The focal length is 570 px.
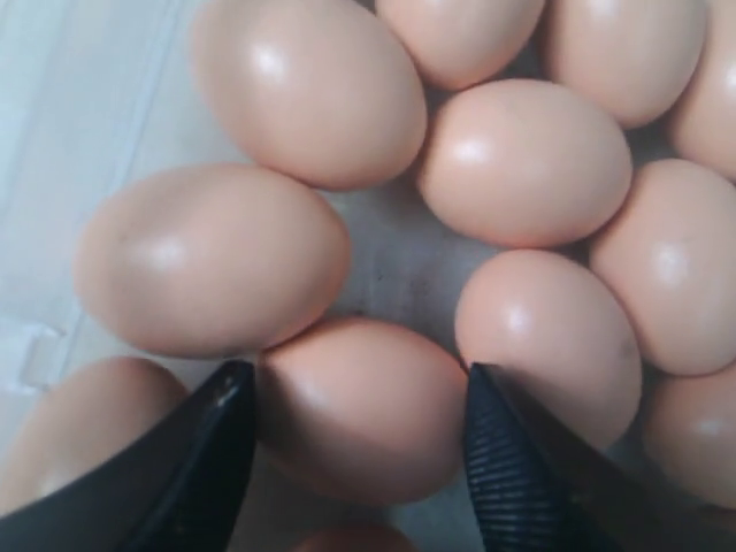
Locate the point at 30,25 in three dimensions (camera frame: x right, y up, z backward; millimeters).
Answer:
(-84, 57, -143)

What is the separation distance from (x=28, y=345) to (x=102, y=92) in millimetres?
66

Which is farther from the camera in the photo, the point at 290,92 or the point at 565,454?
the point at 290,92

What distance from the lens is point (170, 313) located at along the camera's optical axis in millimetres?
103

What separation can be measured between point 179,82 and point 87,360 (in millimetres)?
75

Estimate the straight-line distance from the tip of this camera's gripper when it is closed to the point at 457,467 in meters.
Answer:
0.024

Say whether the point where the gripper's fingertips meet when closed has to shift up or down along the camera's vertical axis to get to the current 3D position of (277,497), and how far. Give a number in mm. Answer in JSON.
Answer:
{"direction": "down", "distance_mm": 30}

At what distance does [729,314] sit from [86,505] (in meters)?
0.126

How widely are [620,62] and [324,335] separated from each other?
0.289 ft

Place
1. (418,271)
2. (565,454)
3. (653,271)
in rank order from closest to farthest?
(565,454) < (653,271) < (418,271)

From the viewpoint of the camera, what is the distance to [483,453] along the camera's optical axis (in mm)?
105

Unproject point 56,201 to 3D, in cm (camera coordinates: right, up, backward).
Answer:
(-7.8, 1.3, -14.3)

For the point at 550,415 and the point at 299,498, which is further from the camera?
the point at 299,498

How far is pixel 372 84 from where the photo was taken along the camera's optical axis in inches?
4.30

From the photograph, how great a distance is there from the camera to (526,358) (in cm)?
11.8

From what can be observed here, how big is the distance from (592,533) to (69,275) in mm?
131

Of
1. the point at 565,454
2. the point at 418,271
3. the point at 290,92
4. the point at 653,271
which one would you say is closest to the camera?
the point at 565,454

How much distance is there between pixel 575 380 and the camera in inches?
4.58

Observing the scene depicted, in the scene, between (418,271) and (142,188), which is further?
(418,271)

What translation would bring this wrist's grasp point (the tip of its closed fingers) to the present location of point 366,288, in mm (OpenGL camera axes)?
(0, 22, -39)

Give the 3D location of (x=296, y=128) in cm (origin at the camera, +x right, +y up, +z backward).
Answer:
(-1.4, 2.4, -10.9)

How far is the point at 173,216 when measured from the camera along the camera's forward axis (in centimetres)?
10.5

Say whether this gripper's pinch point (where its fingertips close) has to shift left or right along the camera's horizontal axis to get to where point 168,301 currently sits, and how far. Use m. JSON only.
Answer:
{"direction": "left", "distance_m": 0.035}

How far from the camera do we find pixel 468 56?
0.119 meters

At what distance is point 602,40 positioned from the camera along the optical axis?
0.125 meters

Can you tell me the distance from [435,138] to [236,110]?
0.043m

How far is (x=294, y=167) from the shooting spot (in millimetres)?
115
